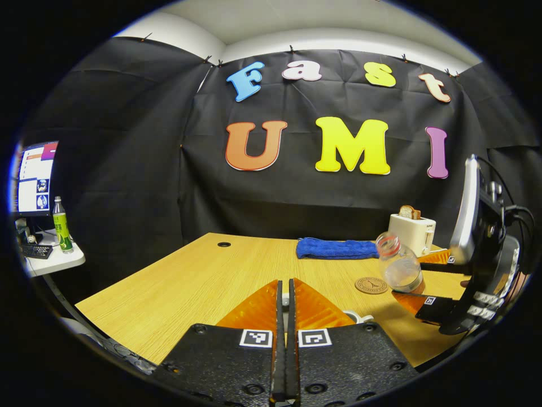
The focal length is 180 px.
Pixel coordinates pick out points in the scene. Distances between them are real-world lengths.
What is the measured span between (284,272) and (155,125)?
0.930 m

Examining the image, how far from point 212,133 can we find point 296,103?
1.530ft

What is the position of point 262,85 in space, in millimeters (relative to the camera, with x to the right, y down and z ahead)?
(-68, -764, 819)

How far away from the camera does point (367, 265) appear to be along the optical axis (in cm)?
47.1

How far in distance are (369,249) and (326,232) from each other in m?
0.232

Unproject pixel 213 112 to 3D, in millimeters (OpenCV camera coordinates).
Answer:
(-335, -575, 859)

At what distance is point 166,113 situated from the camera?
722 millimetres

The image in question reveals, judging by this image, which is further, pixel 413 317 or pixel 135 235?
pixel 135 235

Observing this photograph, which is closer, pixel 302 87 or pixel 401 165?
pixel 401 165

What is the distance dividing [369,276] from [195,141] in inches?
39.94

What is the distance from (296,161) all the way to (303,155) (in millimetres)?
44

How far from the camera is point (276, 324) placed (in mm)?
78

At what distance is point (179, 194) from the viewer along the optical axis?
870mm

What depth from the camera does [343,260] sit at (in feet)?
1.744

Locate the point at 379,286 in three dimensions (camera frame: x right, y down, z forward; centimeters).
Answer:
(26.0, 23.1, 33.9)

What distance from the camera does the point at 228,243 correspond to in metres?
0.676

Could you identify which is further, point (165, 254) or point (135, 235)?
point (165, 254)

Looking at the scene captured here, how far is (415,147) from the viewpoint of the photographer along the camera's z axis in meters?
0.599

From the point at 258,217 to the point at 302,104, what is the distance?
2.170 ft

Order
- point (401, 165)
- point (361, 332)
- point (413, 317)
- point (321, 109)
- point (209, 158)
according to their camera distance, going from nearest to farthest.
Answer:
1. point (361, 332)
2. point (413, 317)
3. point (401, 165)
4. point (321, 109)
5. point (209, 158)

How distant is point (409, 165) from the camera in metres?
0.618

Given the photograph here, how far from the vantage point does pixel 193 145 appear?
857 mm

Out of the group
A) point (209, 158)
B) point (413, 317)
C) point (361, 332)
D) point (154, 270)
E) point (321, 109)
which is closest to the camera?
point (361, 332)
